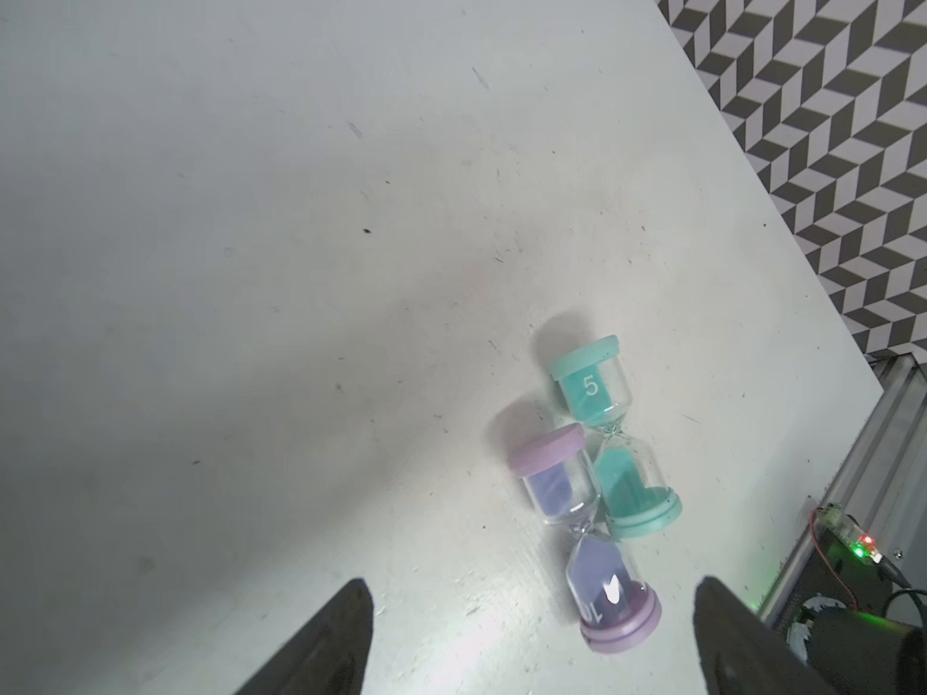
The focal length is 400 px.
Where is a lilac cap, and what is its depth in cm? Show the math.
Location: (561, 443)
Edges: (511, 468), (584, 433)
Span in the image = √((584 - 511)² + (468 - 433)²) = 81 px
True span ≈ 4.2 cm
Depth = focal length · true span / span in the image = 400 · 4.2 / 81 = 20.7 cm
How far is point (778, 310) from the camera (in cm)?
37.2
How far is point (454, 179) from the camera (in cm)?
26.0
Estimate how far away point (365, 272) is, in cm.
22.2
